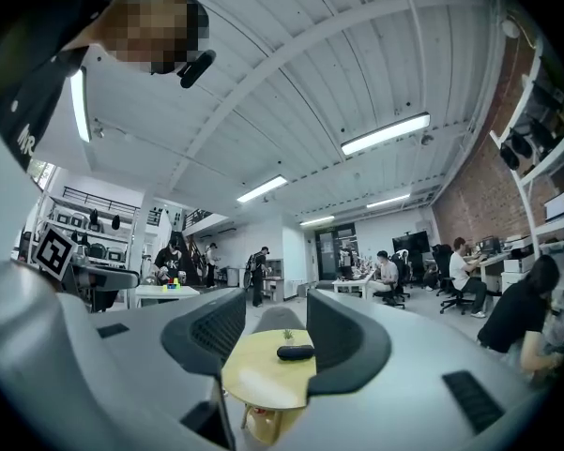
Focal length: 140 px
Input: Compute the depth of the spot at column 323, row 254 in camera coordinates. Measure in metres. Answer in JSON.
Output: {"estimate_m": 5.62}
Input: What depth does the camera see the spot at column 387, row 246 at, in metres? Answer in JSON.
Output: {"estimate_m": 4.50}
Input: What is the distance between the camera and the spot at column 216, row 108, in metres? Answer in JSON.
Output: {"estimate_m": 1.36}
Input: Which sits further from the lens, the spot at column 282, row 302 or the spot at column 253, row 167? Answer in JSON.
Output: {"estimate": "spot at column 282, row 302"}
